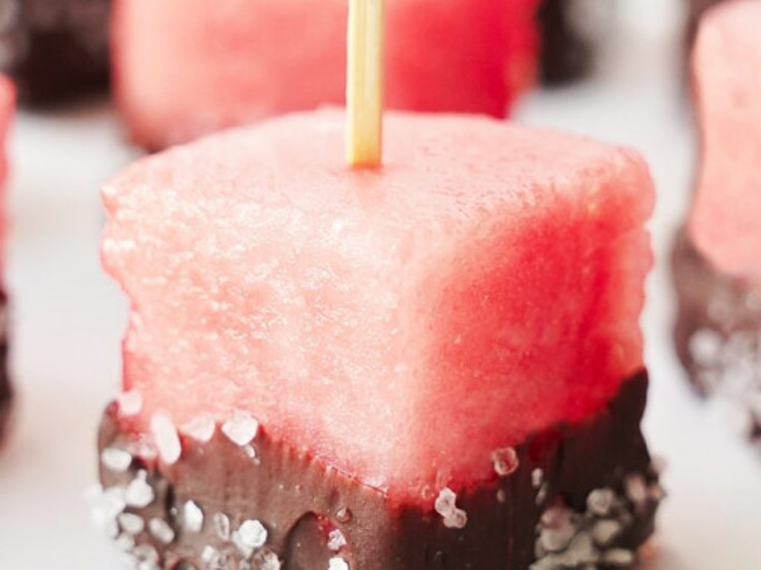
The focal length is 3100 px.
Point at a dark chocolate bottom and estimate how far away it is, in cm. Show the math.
Pixel: (372, 552)
Opposite edges: (136, 566), (653, 525)
Size in the image = √((653 - 136)² + (566 - 525)²) = 519 px
Actual size ≈ 3.5 cm
Distance = focal length × actual size / size in the image = 3100 × 3.5 / 519 = 20.9 cm
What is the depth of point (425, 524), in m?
0.20
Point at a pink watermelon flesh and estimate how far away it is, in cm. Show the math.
Pixel: (379, 291)
Opposite edges: (126, 291), (642, 282)
Size in the image = √((642 - 126)² + (291 - 282)²) = 516 px
Actual size ≈ 3.5 cm
Distance = focal length × actual size / size in the image = 3100 × 3.5 / 516 = 21.0 cm
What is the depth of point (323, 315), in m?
0.20
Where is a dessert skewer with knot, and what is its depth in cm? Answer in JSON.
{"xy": [354, 380], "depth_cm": 20.4}
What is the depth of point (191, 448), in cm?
21.2
